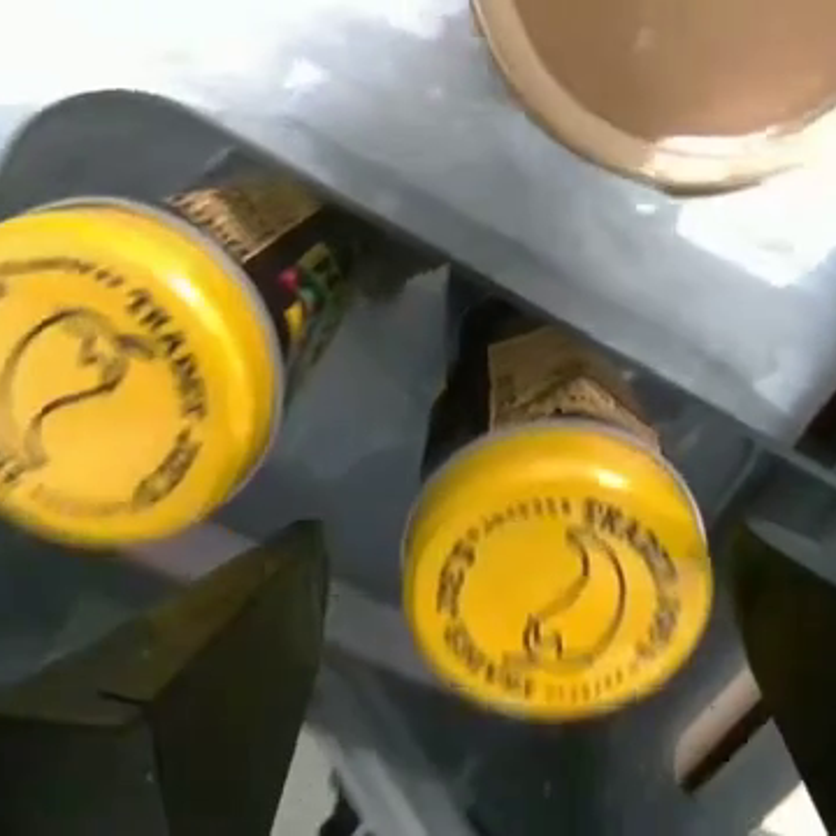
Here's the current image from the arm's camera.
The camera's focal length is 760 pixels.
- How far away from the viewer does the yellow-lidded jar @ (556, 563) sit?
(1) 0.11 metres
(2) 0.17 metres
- (1)
